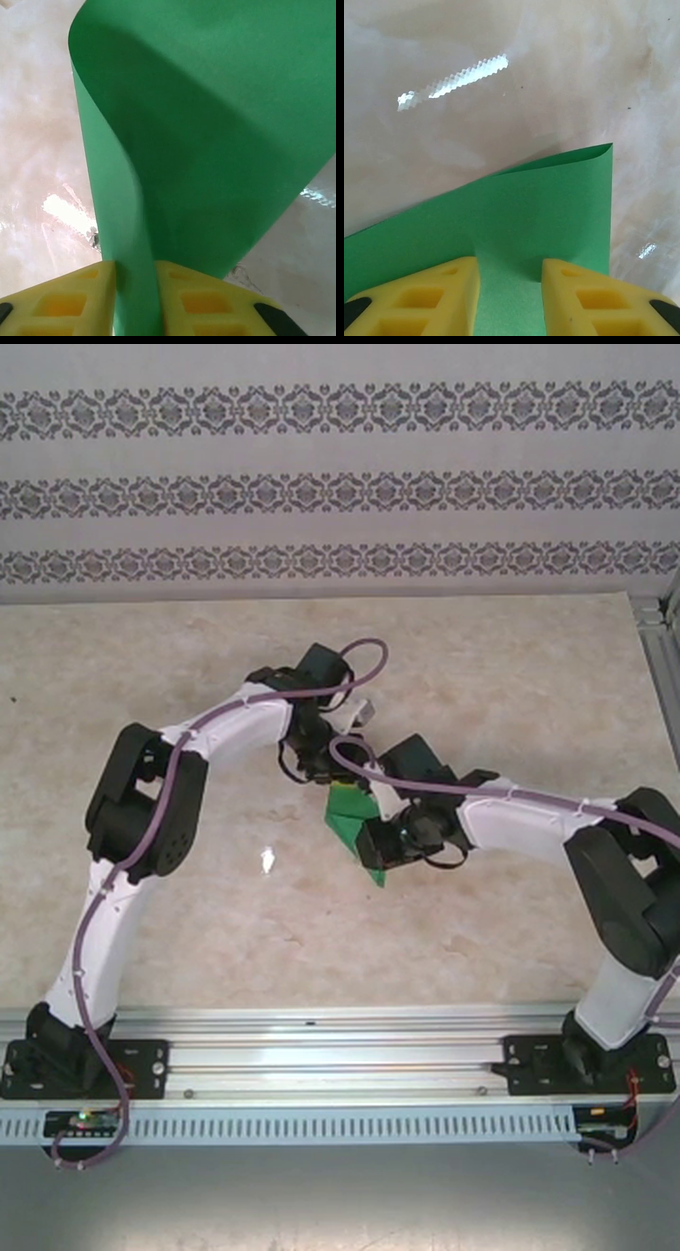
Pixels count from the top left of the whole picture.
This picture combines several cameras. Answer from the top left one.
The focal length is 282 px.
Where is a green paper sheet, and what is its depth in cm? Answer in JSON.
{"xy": [225, 122], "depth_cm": 8.8}
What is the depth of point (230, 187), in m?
0.090
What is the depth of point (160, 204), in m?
0.099
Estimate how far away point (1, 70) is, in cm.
11.9
